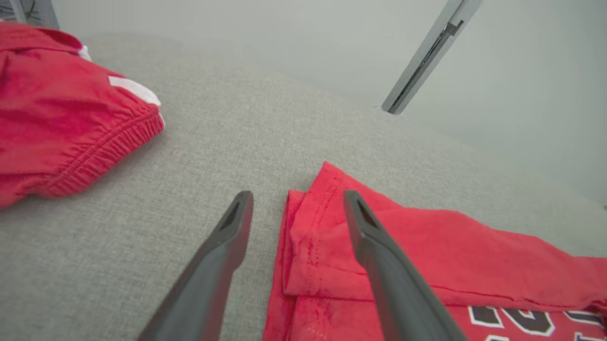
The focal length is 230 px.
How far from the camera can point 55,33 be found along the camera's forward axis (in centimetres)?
17.5

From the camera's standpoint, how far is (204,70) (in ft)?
0.899

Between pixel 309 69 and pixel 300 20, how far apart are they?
12.0cm

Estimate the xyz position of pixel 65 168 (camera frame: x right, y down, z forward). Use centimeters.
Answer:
(-12.5, -0.7, 11.6)

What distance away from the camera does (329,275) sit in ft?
0.421

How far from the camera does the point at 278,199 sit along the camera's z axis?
17.5 cm

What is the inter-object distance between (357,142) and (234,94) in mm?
146

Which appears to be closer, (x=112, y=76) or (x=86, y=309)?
(x=86, y=309)

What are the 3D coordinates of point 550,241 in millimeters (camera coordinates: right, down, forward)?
(290, 69, 258)

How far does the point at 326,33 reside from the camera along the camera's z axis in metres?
0.578

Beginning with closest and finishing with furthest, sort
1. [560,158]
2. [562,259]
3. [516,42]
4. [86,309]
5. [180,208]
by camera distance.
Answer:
[86,309] → [180,208] → [562,259] → [516,42] → [560,158]

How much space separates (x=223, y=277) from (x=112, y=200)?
115mm

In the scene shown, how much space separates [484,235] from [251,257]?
0.185 metres

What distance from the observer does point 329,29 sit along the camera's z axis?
0.570 meters

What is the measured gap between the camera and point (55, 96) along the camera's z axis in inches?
4.91

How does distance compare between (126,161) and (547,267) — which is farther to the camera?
(547,267)

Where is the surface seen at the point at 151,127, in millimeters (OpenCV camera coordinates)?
(-104, -37, 155)

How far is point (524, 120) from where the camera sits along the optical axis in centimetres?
67.6

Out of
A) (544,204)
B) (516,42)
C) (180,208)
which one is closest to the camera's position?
(180,208)

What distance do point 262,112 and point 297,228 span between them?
152mm

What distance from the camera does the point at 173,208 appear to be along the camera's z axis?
0.145 m

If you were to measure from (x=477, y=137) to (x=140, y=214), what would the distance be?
907 mm

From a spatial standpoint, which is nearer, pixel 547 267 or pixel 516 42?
pixel 547 267
